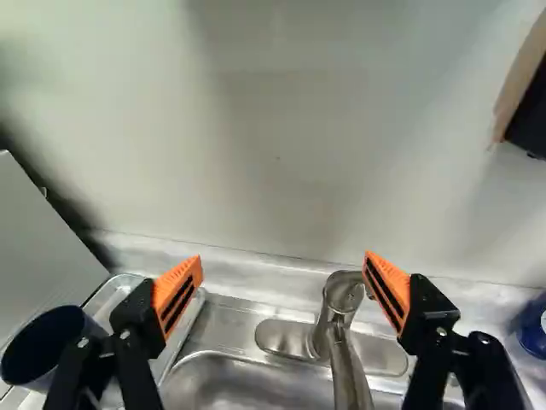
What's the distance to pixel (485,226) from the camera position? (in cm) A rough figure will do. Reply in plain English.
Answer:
The distance from the camera to pixel (485,226) is 29cm.
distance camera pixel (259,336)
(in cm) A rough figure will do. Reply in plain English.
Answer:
Looking through the camera, pixel (259,336) is about 38cm away.
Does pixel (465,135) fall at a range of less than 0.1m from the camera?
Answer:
No.
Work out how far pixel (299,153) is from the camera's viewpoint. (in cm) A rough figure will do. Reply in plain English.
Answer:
In this image, the depth of pixel (299,153) is roughly 27cm.
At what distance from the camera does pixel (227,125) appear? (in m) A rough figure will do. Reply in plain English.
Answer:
The camera sees pixel (227,125) at a depth of 0.26m.
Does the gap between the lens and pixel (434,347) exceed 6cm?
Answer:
Yes.
